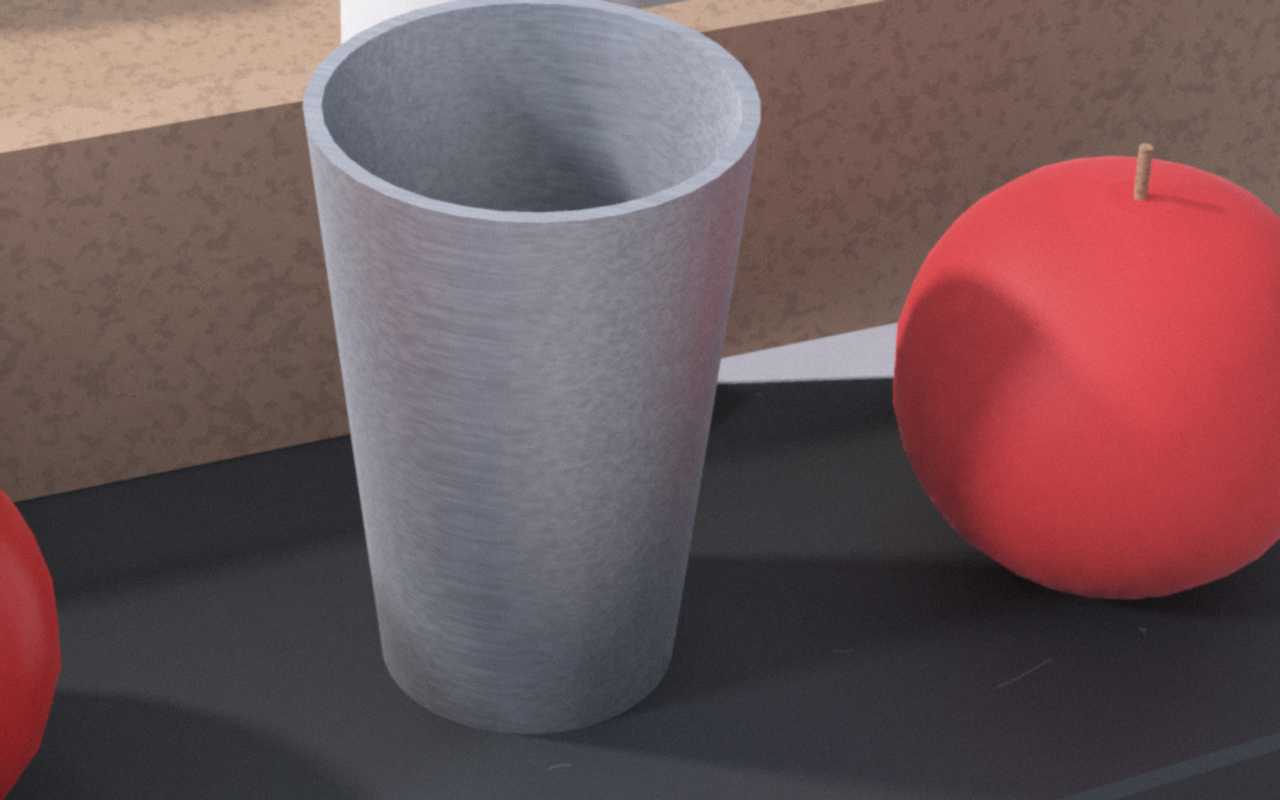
What's the camera's distance to the cup at [530, 336]? Answer in inches. A rough figure will do. Use a full sentence. The cup at [530, 336] sits 23 inches from the camera.
What's the camera's distance to the spot at pixel [721, 601]? Answer in inches. A rough figure will do. Use a full sentence. The spot at pixel [721, 601] sits 27 inches from the camera.
What's the camera's distance to the spot at pixel [246, 428]? Answer in inches. A rough figure will do. Use a full sentence. The spot at pixel [246, 428] sits 28 inches from the camera.
What's the camera's distance to the spot at pixel [62, 670]? Answer in inches. A rough figure will do. Use a full sentence. The spot at pixel [62, 670] sits 26 inches from the camera.
What's the camera's distance to the spot at pixel [313, 362]? Answer in inches. A rough figure will do. Use a full sentence. The spot at pixel [313, 362] sits 28 inches from the camera.
What's the camera's distance to the spot at pixel [330, 156]? Answer in inches. A rough figure will do. Use a full sentence. The spot at pixel [330, 156] sits 23 inches from the camera.
Check: the spot at pixel [757, 340] nearer than 60 inches to camera? Yes
